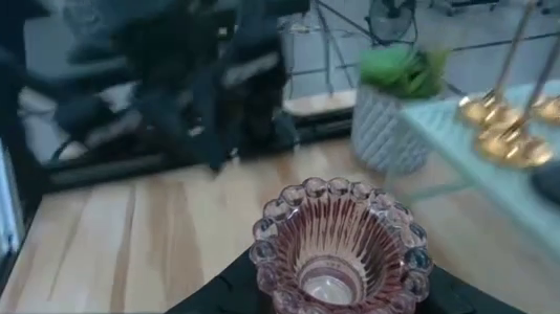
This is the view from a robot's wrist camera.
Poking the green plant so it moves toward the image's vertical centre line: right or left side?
Right.
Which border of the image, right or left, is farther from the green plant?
Left.
